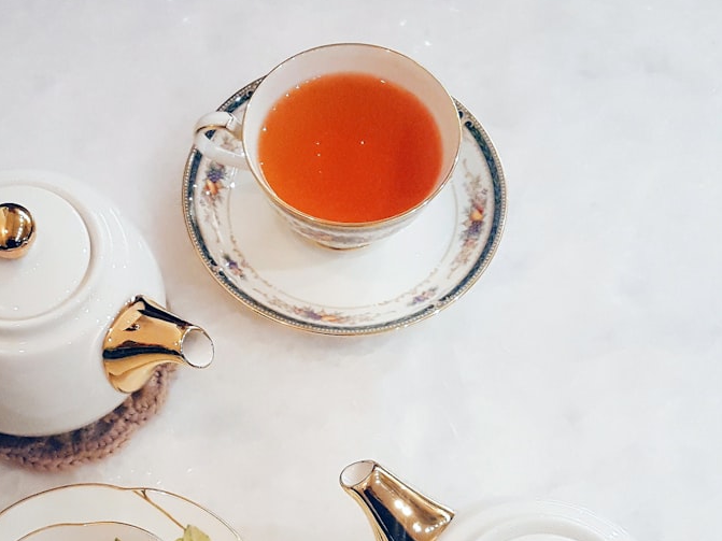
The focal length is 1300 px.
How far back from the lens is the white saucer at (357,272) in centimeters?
about 64.4cm
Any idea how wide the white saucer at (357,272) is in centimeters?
about 15.1cm
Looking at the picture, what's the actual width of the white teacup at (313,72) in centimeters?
about 10.0cm
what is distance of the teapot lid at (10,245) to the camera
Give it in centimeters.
about 53.3cm
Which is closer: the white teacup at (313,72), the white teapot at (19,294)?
the white teapot
